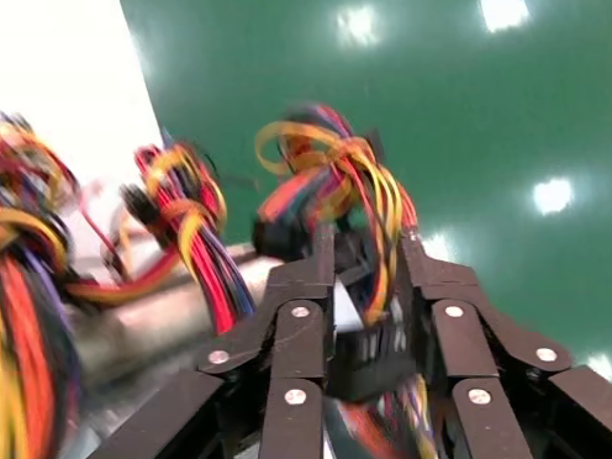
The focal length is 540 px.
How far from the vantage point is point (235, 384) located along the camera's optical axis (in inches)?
3.93

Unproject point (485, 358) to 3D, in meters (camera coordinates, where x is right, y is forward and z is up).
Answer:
(0.033, 0.098, -0.024)

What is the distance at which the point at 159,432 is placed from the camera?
0.277 ft

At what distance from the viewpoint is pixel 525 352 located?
10.1 cm

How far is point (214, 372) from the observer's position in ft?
0.323

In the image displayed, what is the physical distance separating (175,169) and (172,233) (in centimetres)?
3.7

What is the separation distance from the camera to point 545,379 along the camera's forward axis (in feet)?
0.309

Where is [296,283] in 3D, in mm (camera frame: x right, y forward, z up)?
(-2, 130, -13)

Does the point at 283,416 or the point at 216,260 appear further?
the point at 216,260

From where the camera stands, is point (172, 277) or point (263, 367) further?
point (172, 277)

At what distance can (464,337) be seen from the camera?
0.345 feet

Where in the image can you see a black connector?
(365,357)

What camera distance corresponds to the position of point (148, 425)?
8.6cm

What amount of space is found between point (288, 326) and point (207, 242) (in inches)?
5.33

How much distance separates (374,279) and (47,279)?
0.510 feet

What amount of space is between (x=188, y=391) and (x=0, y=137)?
16.4 cm

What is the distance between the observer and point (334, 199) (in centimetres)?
30.3

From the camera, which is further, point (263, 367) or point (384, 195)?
point (384, 195)
